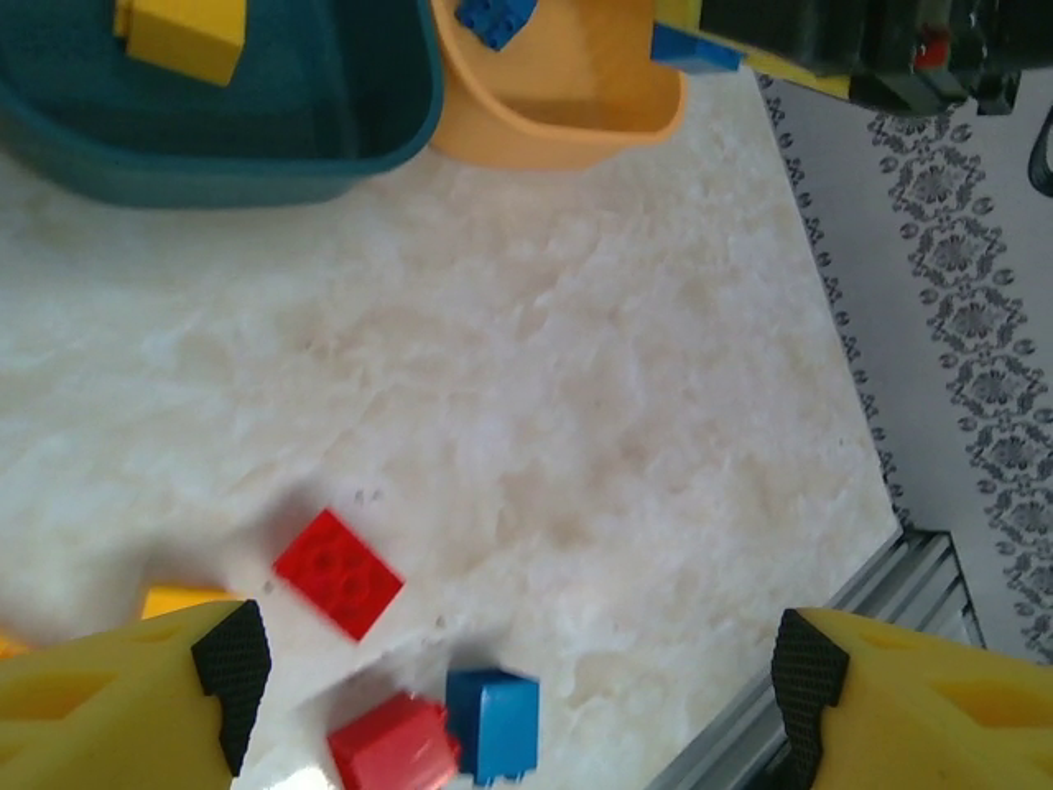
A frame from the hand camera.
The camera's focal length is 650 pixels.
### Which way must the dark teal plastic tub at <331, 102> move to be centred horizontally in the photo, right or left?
right

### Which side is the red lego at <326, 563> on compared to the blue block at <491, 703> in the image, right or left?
left

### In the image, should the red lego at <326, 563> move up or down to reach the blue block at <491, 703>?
down

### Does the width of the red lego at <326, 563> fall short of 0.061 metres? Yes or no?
yes

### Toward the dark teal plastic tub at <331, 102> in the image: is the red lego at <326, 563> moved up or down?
up

